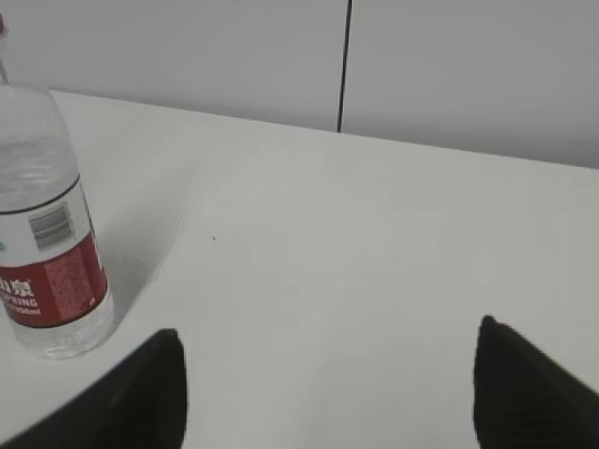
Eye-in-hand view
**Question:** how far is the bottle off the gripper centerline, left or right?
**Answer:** 15.6 centimetres to the left.

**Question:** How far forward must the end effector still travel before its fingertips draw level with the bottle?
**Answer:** About 18.0 centimetres.

